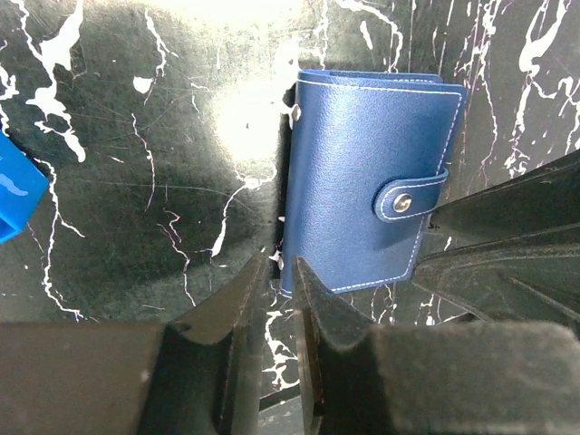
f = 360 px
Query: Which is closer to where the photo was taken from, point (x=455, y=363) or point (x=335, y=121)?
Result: point (x=455, y=363)
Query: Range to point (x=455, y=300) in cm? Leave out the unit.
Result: 15.2
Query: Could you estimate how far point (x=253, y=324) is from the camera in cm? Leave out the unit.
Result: 8.4
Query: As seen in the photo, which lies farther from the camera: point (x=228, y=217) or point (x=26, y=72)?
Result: point (x=228, y=217)
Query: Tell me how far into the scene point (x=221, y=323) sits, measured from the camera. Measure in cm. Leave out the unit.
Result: 7.7
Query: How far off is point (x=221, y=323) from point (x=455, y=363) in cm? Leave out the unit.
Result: 5.5
